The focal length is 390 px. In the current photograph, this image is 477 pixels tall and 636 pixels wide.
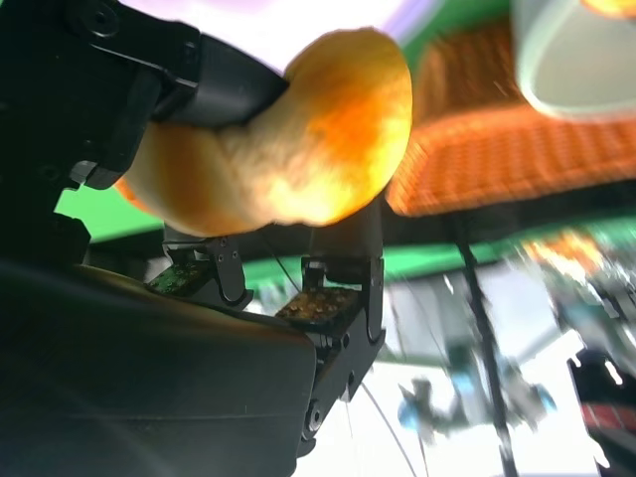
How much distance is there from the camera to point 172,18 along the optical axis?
8.05 inches

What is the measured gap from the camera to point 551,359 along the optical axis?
4.496ft

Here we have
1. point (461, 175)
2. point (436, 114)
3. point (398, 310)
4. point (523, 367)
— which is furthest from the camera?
point (398, 310)

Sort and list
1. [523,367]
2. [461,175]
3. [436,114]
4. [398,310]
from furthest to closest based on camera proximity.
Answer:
1. [398,310]
2. [523,367]
3. [461,175]
4. [436,114]

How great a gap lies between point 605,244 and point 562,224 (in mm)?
128

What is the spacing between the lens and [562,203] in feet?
2.628

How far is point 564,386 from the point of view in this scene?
5.220ft

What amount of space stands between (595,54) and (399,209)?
21.0cm

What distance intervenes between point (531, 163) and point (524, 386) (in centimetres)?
132.2

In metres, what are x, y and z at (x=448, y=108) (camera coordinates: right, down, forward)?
(0.076, -0.078, 0.233)

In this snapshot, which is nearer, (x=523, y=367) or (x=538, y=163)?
(x=538, y=163)

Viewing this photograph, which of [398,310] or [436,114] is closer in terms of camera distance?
[436,114]

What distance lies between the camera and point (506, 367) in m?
1.439

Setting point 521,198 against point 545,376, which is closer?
point 521,198

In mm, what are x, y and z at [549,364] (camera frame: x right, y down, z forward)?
(810, 455, 1372)

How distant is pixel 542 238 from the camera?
876mm

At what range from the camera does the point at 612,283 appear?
0.963 meters

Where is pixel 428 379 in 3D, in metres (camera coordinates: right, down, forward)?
(0.429, 0.577, 1.567)

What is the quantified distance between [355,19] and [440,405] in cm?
160.0

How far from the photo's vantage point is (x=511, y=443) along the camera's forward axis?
0.761 meters

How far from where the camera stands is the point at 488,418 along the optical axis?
144.0cm

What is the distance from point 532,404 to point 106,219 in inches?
59.78

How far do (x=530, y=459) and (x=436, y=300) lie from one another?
2.629 feet
